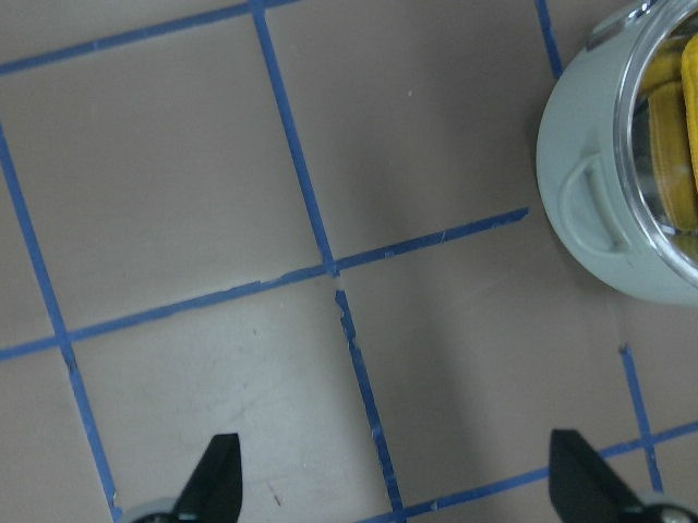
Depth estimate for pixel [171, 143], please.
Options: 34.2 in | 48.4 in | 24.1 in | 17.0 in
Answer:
17.0 in
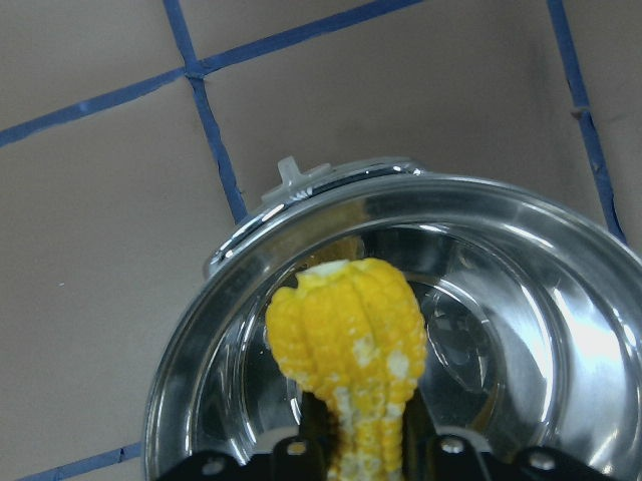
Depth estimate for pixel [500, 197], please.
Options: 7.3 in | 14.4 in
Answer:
7.3 in
